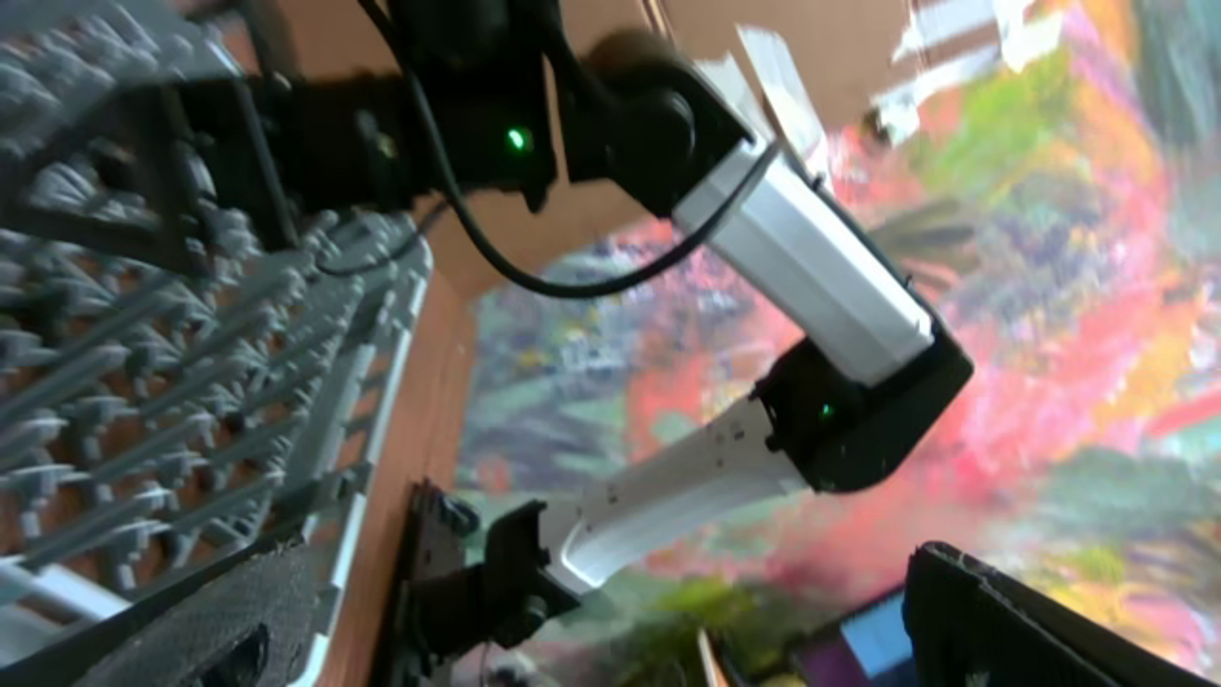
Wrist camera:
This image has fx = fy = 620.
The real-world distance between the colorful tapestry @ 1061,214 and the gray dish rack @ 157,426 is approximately 48.1 inches.
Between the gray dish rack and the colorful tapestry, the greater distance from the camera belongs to the colorful tapestry.
